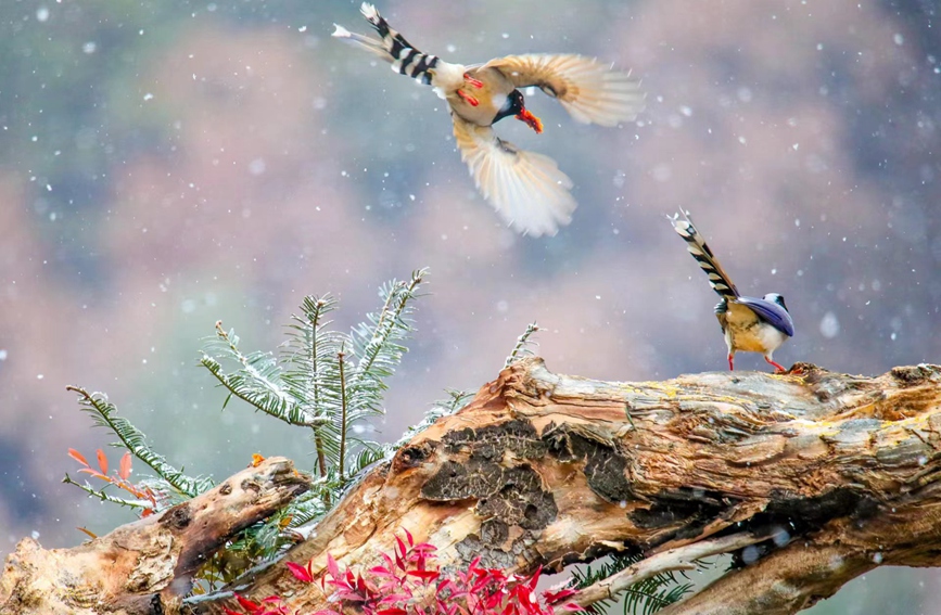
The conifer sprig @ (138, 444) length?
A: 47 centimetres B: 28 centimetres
B
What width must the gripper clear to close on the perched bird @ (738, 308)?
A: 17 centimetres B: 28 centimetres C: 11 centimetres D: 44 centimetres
C
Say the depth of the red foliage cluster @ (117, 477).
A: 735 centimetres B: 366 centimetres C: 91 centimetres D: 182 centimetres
D
